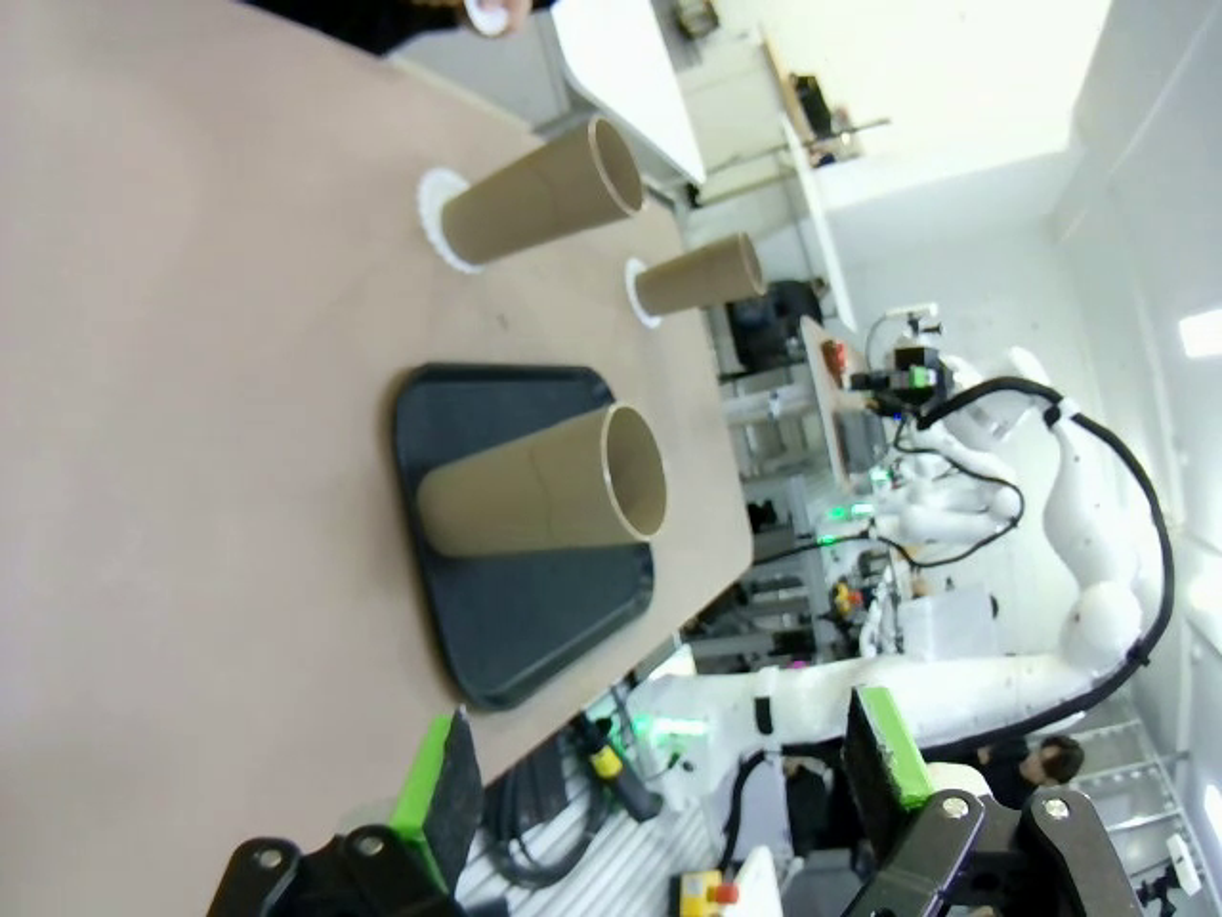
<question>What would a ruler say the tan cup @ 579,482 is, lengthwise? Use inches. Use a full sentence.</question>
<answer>The actual length of the tan cup @ 579,482 is close to 6.5 in.</answer>
